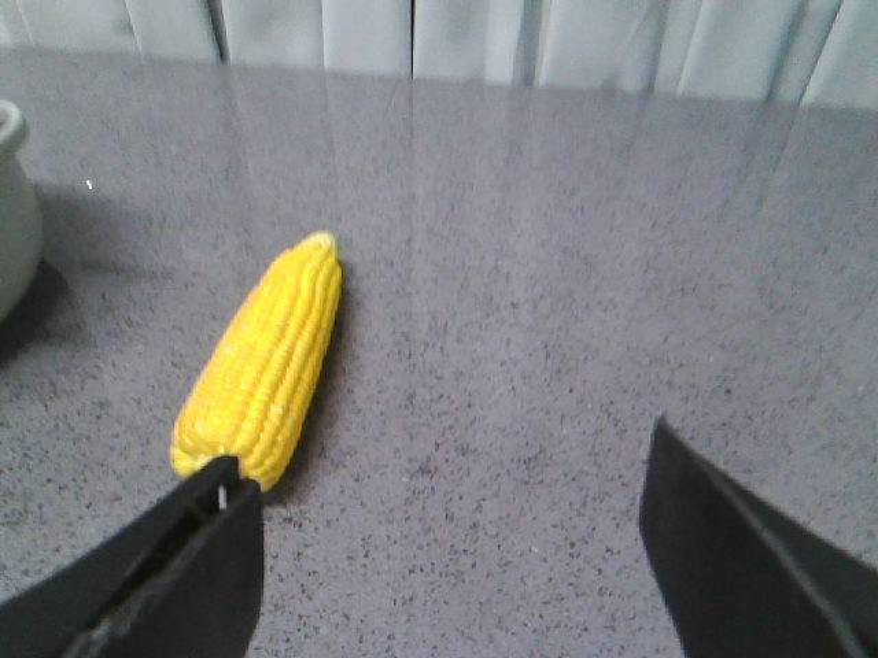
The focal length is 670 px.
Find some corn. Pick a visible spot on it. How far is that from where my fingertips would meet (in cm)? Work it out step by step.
Where the fingertips would meet: pixel (452, 498), depth ≈ 11.7 cm
Corn: pixel (268, 363), depth ≈ 30.3 cm
Forward = object depth − fingertip depth = 30.3 − 11.7 = 18.6 cm
Right of the fingertips ≈ -7.8 cm
Down from the fingertips ≈ -0.9 cm
Distance = √(forward² + right² + down²) = √(18.6² + (-7.8)² + (-0.9)²) = 20.2 cm
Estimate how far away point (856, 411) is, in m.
0.355
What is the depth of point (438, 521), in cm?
29.6
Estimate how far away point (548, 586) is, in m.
0.275
